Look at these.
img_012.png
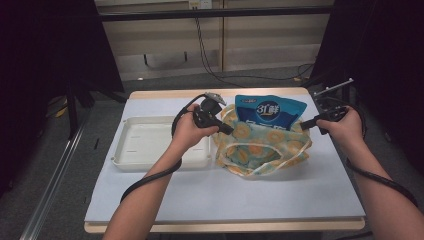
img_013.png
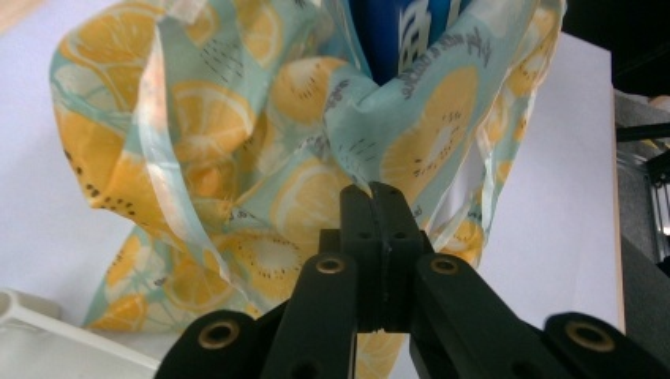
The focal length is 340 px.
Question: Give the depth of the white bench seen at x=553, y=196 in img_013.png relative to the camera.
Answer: 11.2 inches.

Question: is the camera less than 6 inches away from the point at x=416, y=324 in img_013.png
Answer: Yep.

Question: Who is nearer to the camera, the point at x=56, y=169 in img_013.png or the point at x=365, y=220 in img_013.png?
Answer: The point at x=365, y=220 in img_013.png.

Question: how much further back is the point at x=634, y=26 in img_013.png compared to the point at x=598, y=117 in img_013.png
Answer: 26.9 inches.

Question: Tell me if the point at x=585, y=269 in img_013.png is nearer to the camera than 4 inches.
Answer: Nope.

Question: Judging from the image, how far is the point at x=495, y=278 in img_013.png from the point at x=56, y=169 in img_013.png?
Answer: 12.0 inches.

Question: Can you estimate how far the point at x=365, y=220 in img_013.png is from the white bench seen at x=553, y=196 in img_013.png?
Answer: 10.3 inches.

